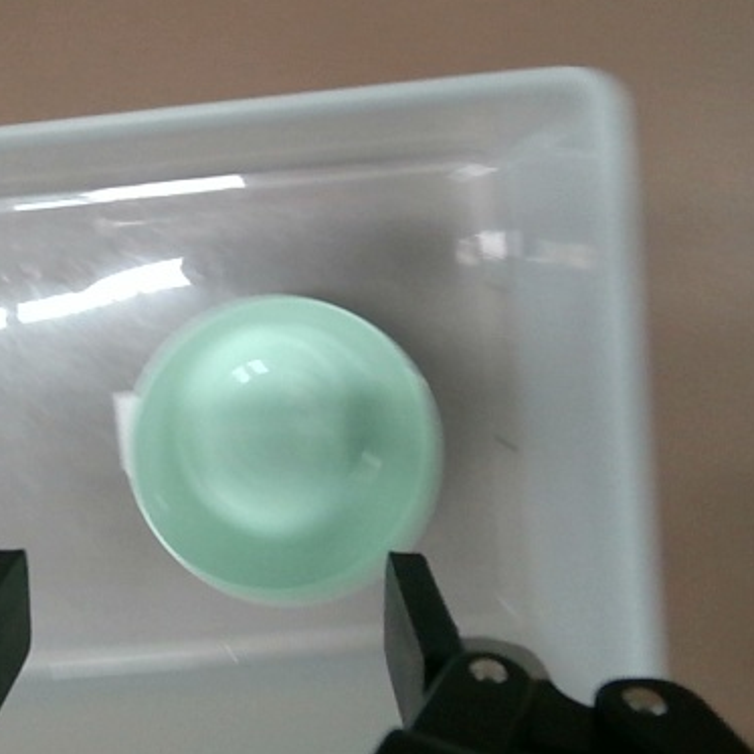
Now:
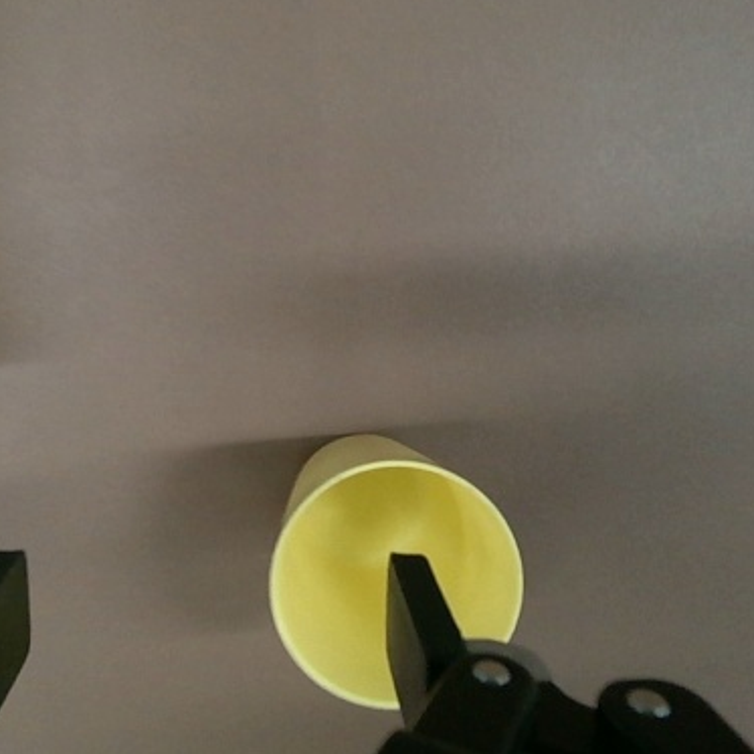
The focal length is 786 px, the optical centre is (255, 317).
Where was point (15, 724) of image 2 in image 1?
out of view
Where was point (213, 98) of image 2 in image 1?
out of view
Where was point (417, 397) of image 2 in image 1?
out of view
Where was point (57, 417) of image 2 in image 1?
hidden
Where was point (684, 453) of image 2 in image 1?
out of view
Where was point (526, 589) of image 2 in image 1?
out of view
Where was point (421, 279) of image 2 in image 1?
out of view
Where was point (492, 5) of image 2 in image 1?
out of view
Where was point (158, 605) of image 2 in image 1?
out of view
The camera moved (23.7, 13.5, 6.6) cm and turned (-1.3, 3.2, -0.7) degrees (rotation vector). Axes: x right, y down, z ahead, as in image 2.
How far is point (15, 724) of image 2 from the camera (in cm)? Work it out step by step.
In image 1: out of view, so can't triangulate
Depth by eye ≈ 31.6 cm
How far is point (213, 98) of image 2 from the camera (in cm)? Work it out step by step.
In image 1: out of view, so can't triangulate
Depth by eye ≈ 30.0 cm
